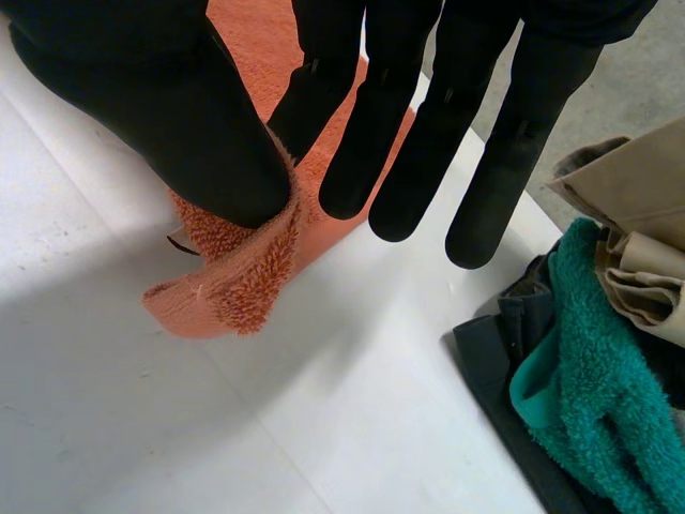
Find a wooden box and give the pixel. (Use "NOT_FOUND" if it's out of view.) NOT_FOUND
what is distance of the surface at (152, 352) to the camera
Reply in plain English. The estimated depth of the surface at (152, 352) from the camera is 14.1 centimeters.
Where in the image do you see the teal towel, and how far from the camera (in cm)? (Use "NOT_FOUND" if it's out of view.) (584, 364), 18.3 centimeters
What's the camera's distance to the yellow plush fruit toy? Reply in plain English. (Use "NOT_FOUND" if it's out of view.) NOT_FOUND
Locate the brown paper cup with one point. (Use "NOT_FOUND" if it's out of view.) NOT_FOUND
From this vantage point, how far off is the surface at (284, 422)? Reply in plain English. From where the picture was taken, the surface at (284, 422) is about 15.7 centimeters away.
